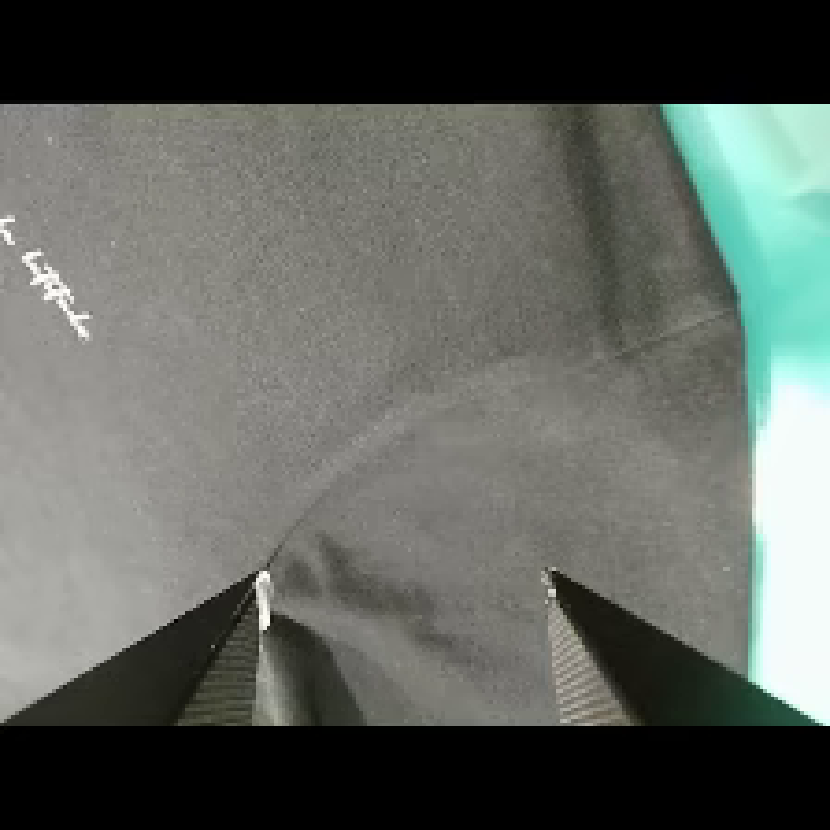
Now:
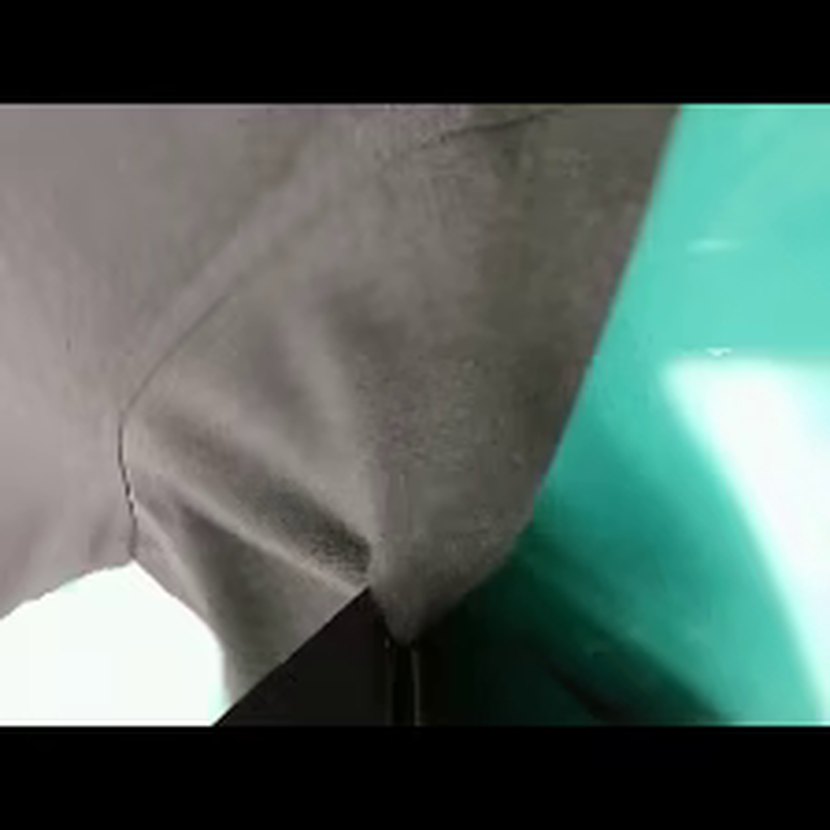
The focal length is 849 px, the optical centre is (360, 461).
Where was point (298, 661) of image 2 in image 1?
on the gripper
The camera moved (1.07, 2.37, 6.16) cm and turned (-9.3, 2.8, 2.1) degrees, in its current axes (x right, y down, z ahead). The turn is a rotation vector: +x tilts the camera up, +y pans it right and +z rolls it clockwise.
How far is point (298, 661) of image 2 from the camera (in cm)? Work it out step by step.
Same point in image 1: it moves with the camera, so can't triangulate
Depth ≈ 12.5 cm
